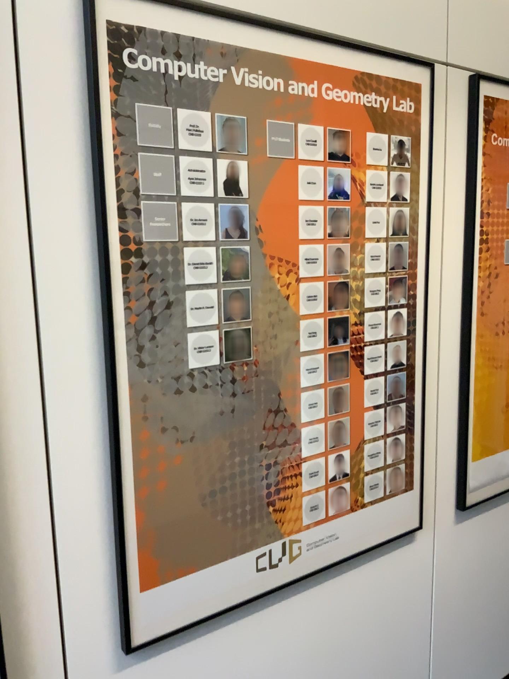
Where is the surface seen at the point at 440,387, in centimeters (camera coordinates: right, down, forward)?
(55, 16, 168)

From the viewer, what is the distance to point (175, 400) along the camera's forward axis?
1178 millimetres

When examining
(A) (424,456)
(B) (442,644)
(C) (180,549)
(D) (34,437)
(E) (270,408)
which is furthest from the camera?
(B) (442,644)

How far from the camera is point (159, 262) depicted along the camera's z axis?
1.12 metres

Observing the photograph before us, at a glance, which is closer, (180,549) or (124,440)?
(124,440)

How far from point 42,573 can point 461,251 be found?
136 cm

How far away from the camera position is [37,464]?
1.05 meters

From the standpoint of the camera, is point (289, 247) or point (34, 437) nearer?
point (34, 437)

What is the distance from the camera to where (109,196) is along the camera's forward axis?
3.45 ft

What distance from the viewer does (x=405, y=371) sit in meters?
1.57

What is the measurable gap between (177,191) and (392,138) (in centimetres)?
63

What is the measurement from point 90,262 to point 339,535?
3.12 feet

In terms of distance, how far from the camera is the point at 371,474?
1.53 metres

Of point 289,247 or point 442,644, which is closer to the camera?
point 289,247

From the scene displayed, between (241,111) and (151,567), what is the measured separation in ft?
3.18

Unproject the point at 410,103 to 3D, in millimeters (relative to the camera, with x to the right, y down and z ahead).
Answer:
(409, -593, 1474)

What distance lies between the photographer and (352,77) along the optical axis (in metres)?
1.35

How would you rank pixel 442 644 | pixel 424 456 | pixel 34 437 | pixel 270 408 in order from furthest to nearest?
1. pixel 442 644
2. pixel 424 456
3. pixel 270 408
4. pixel 34 437

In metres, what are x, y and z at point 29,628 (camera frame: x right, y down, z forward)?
(-0.43, 0.56, 1.08)

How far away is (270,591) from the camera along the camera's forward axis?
1.40 metres

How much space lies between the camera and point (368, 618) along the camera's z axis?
1632 millimetres

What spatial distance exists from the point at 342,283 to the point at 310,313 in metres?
0.12

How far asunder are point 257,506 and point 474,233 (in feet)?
3.33
